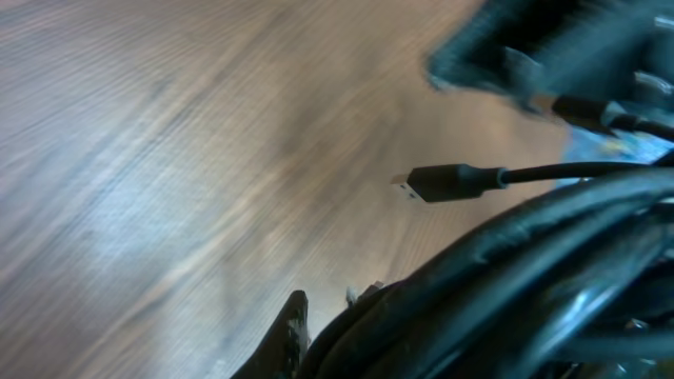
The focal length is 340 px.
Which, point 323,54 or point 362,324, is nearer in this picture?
point 362,324

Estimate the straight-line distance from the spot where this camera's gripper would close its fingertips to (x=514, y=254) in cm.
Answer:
4.9

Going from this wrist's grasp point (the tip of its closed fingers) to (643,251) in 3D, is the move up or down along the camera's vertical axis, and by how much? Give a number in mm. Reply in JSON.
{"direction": "up", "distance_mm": 21}

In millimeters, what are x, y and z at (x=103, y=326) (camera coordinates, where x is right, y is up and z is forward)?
(-166, -97, 240)

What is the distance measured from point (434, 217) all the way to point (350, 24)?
0.904ft

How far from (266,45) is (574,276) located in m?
0.359

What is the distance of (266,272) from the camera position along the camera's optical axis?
31.5 cm

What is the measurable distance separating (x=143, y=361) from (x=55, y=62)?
23.1 centimetres

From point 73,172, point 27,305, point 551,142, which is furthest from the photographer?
point 551,142

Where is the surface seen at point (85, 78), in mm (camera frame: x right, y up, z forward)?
(-194, 86, 261)

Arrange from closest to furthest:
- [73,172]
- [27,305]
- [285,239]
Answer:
[27,305]
[73,172]
[285,239]

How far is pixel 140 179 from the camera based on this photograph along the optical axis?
0.270 meters

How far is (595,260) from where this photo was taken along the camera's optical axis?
2.71 inches

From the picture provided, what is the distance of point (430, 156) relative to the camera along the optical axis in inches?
19.02

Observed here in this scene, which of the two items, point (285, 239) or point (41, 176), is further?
point (285, 239)

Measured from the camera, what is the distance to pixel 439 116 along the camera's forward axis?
0.513m

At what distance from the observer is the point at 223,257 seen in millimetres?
296

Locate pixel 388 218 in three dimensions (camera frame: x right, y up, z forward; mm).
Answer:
(60, -34, 414)

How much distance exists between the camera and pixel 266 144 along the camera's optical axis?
339 mm

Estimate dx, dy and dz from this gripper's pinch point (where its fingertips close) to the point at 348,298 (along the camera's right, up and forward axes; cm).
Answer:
(1.1, -8.0, 26.4)

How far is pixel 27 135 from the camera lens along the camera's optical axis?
0.235 meters

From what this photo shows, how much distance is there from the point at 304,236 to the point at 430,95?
0.989ft

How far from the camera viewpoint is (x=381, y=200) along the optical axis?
16.29 inches

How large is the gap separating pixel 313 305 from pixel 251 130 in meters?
0.182

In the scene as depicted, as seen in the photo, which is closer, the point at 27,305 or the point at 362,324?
the point at 362,324

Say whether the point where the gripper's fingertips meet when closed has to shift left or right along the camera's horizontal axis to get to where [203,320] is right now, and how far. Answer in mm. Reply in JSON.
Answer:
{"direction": "left", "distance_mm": 109}

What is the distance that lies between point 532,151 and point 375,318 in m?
0.715
